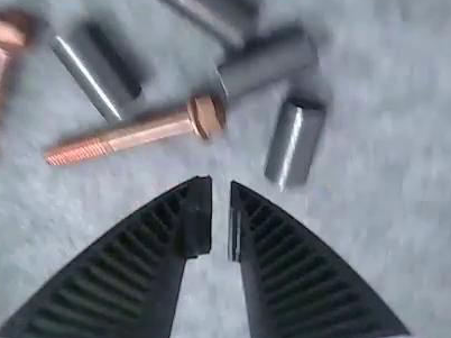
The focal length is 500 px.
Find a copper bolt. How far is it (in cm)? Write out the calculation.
Pixel: (202, 117)
Opposite edges: (71, 141), (225, 114)
Size in pixels = √((225 - 71)² + (141 - 114)²) = 156 px
Physical size ≈ 6.4 cm
Depth = focal length · physical size / size in pixels = 500 · 6.4 / 156 = 20.5 cm
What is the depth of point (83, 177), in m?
0.216
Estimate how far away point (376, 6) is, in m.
0.186
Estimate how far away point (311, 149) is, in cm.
19.6
